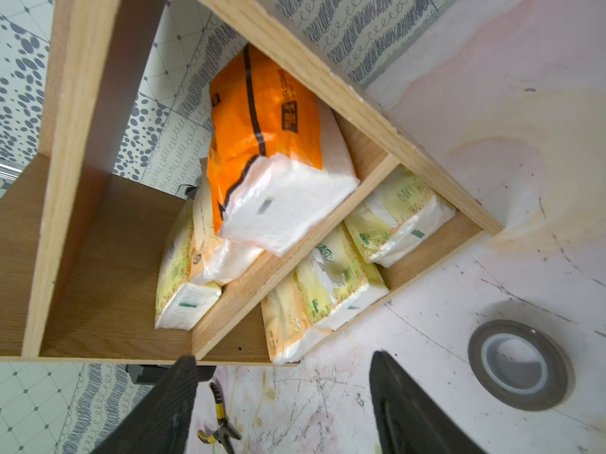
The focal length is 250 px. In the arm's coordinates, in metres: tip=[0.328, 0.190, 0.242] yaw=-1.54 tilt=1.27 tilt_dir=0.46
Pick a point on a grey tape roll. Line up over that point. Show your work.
Grey tape roll: pixel (518, 363)
Going straight down, the gripper lands at: (491, 388)
Error right in the picture ≈ 0.018 m
Error up in the picture ≈ 0.016 m
Picture right, in the arm's axes = (cos(yaw), sin(yaw)) = (cos(-1.54), sin(-1.54)) = (0.031, -1.000)
Picture up, in the arm's axes = (-sin(yaw), cos(yaw)) = (1.000, 0.031)
Move = error right * picture right + error up * picture up = 0.018 * (0.031, -1.000) + 0.016 * (1.000, 0.031) = (0.017, -0.018) m
New position = tip + move = (0.328, 0.190) + (0.017, -0.018) = (0.345, 0.172) m
Length of the move = sqrt(0.017^2 + (-0.018)^2) = 0.025 m
Already lined up (within 0.02 m)? 0.025 >= 0.02, so no
